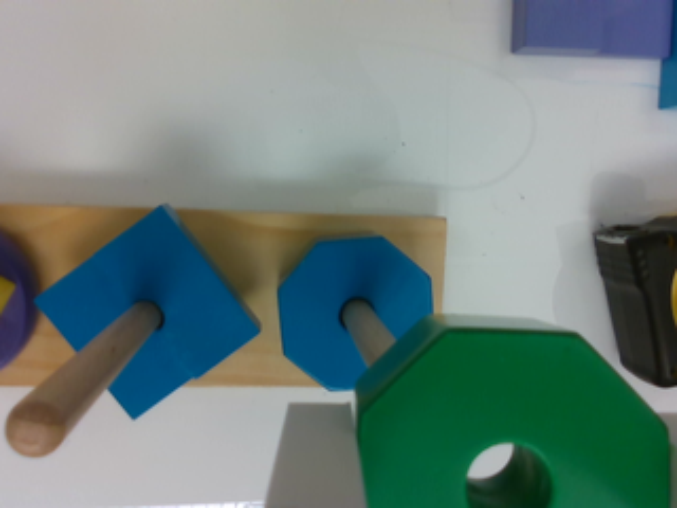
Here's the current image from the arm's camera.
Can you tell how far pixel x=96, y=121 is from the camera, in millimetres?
320 millimetres
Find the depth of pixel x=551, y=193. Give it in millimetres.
343 millimetres
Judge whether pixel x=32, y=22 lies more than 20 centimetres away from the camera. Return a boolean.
true
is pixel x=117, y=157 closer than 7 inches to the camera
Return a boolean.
false
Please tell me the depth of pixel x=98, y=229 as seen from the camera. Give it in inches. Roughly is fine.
12 inches
